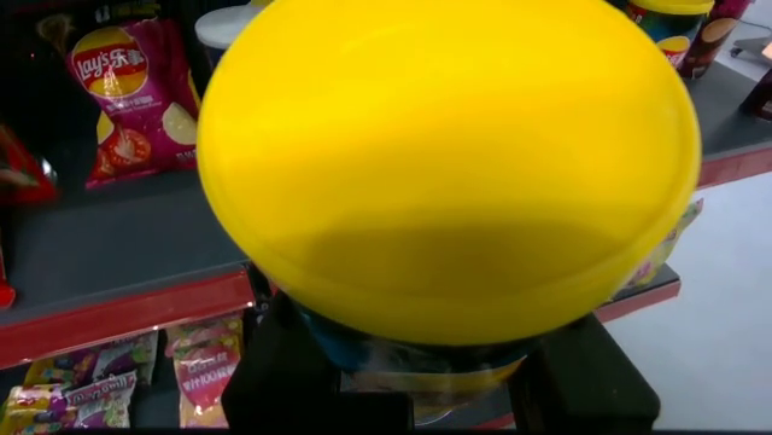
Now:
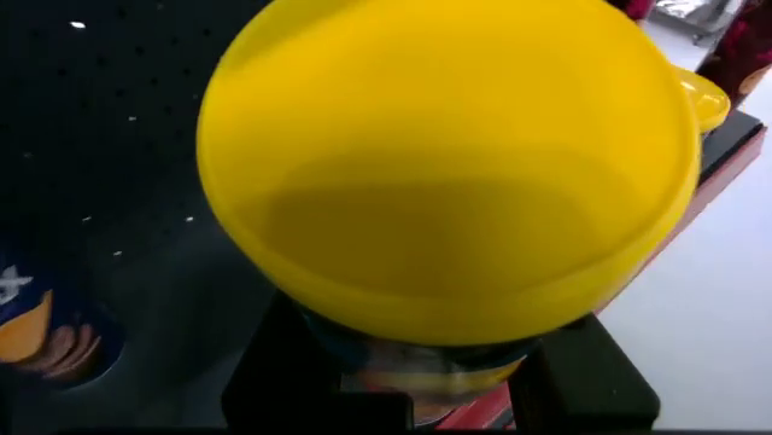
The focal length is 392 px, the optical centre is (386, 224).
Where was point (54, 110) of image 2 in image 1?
out of view
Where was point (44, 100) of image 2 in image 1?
out of view
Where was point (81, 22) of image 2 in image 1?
out of view
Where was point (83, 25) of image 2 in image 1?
out of view
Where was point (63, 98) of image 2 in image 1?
out of view
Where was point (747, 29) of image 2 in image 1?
out of view
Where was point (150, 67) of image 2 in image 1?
out of view
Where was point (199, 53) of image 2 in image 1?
out of view
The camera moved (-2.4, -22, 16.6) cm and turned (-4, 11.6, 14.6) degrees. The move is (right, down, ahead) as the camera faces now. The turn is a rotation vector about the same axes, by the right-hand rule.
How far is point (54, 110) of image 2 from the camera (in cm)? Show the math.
In image 1: out of view, so can't triangulate
Depth by eye ≈ 29.2 cm
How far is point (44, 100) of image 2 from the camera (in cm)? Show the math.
In image 1: out of view, so can't triangulate
Depth by eye ≈ 28.5 cm
